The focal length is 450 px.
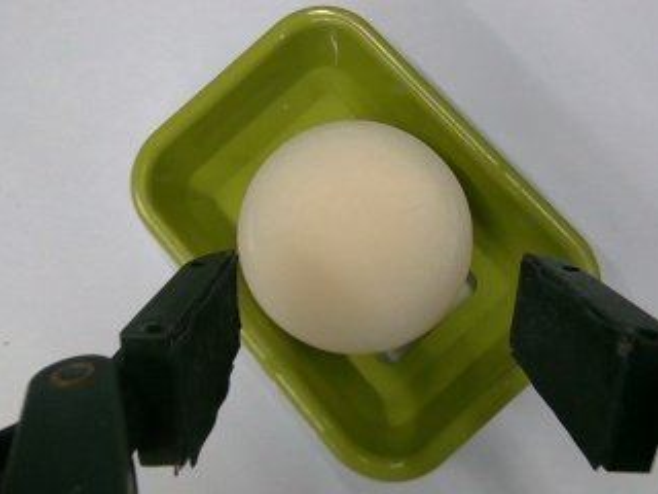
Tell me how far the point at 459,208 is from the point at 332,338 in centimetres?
4.9

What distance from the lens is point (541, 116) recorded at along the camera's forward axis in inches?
6.29

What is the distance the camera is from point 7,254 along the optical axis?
0.177m

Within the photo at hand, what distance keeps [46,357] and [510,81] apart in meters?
0.203

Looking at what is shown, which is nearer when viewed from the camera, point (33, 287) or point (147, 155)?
point (147, 155)

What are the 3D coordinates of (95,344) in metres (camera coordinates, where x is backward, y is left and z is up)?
(-0.169, 0.088, -0.037)

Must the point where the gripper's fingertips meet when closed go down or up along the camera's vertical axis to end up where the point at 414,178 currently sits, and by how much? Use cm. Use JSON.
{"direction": "up", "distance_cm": 2.4}

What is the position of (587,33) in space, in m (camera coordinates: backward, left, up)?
(-0.161, -0.094, 0.077)

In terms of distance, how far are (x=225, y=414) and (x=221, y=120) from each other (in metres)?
0.103

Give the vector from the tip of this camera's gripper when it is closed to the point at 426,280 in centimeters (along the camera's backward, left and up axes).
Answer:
(-0.4, -1.6, -0.2)

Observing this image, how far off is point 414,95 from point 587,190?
0.238 feet

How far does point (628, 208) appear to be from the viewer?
15.4 cm

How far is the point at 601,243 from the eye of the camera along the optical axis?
15.3cm

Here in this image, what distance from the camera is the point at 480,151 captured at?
5.14 inches

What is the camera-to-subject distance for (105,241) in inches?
6.79

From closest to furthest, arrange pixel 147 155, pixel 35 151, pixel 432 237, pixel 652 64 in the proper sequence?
1. pixel 432 237
2. pixel 147 155
3. pixel 652 64
4. pixel 35 151

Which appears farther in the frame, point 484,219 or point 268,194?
point 484,219

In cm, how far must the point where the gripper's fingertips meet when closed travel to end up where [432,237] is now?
2.0

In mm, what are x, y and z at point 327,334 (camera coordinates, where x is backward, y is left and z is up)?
(-121, 0, -24)

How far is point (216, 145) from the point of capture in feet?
0.497

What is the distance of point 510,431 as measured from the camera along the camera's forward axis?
0.150 meters

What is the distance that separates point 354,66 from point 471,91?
4.6 cm

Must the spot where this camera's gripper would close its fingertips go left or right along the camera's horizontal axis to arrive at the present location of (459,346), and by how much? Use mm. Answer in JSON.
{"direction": "right", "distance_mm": 33}

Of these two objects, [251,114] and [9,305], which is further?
[9,305]

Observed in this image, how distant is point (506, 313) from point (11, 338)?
0.184m

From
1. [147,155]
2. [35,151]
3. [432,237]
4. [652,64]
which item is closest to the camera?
[432,237]

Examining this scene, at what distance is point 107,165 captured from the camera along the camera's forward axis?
17.5 cm
